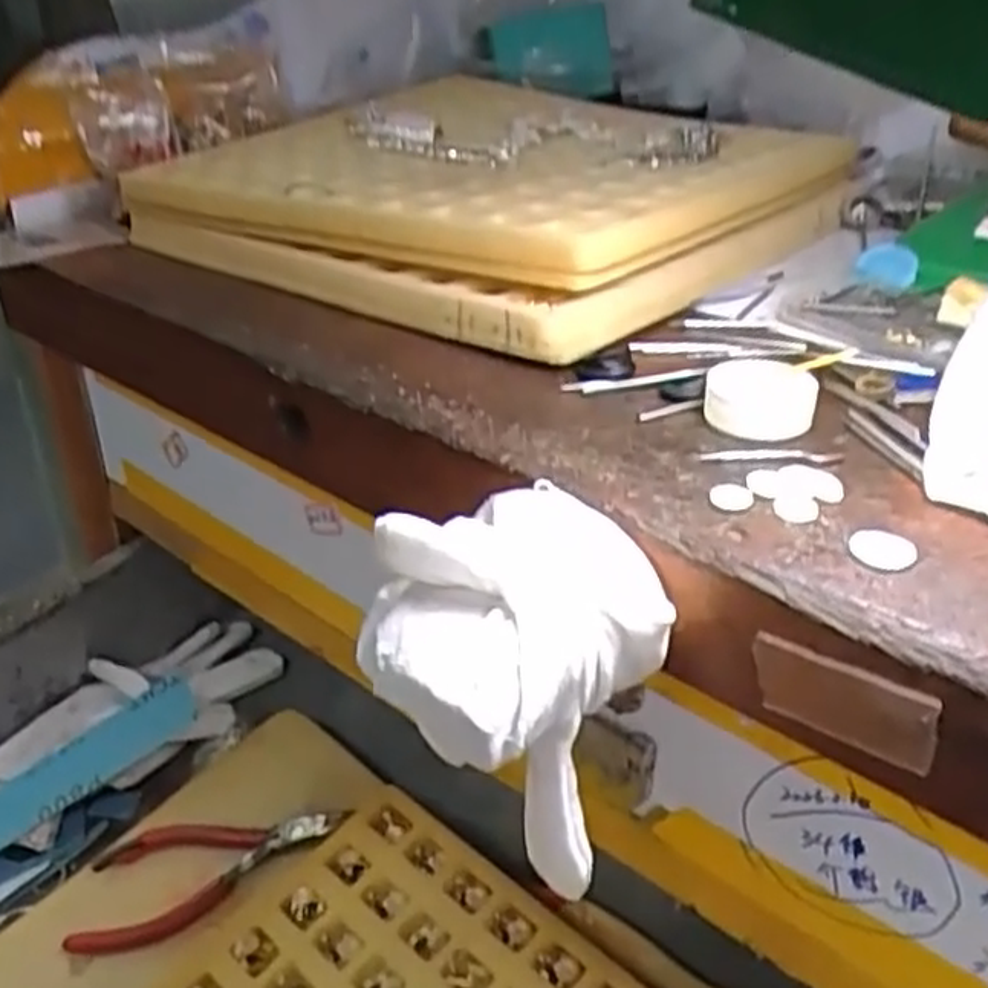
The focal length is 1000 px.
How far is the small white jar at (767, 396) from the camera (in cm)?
29.9
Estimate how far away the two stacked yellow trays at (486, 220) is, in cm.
46.5
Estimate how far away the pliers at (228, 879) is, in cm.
45.2
